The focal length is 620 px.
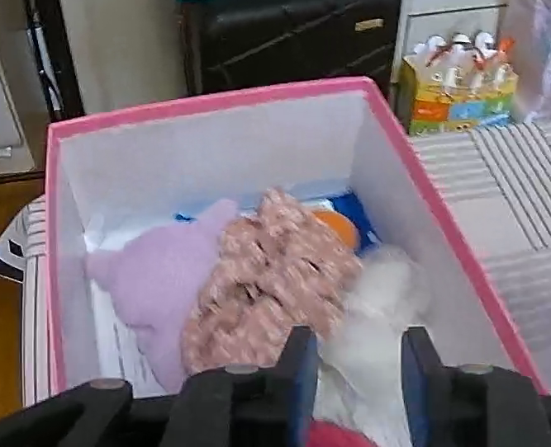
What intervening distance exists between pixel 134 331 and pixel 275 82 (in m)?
0.670

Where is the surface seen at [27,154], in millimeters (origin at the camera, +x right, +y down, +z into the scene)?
(-579, -153, 1347)

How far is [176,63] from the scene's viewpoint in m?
1.173

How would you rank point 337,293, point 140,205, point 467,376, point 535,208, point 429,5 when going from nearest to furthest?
point 467,376, point 337,293, point 140,205, point 535,208, point 429,5

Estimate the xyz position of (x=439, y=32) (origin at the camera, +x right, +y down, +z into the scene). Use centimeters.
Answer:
(36.4, -43.1, 130.6)

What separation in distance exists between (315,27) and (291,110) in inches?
23.37

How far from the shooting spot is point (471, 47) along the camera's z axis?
128.6cm

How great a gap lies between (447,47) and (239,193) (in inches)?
41.08

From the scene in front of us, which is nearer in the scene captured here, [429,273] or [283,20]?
[429,273]

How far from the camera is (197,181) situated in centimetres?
40.9

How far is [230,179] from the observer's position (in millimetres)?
414

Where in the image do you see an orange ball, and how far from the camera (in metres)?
[338,225], 0.371 metres

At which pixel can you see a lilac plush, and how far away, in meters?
(163, 279), 0.356 meters

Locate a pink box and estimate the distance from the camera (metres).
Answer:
(424,190), 0.331 metres

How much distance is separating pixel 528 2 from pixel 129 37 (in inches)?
33.09

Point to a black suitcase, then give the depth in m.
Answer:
(292, 28), 0.914 m

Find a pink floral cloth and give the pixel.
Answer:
(266, 287)

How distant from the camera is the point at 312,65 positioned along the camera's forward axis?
977mm

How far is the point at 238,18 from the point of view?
0.885 m

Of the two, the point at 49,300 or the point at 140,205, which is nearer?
the point at 49,300

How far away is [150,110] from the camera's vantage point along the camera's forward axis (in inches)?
14.15

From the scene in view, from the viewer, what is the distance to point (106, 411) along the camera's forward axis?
9.4 cm
